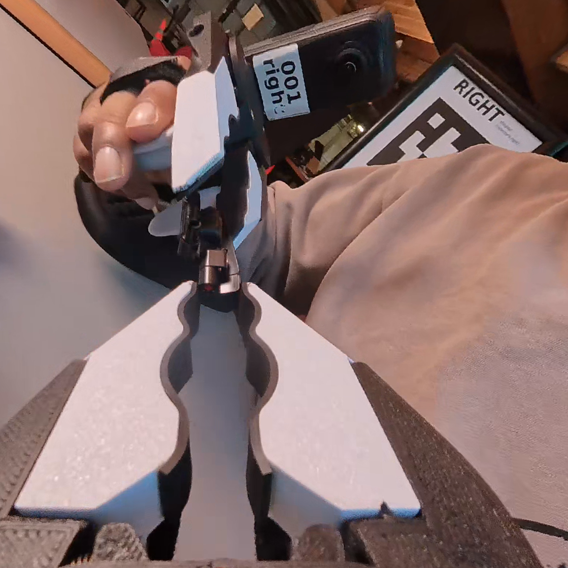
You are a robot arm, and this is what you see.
point (x=108, y=174) depth = 170 millimeters
true distance point (x=553, y=235) to point (x=108, y=174) = 287 millimeters
which nearer point (x=519, y=6) or point (x=79, y=190) = Point (x=79, y=190)
point (x=515, y=385) range from camera = 246 millimeters
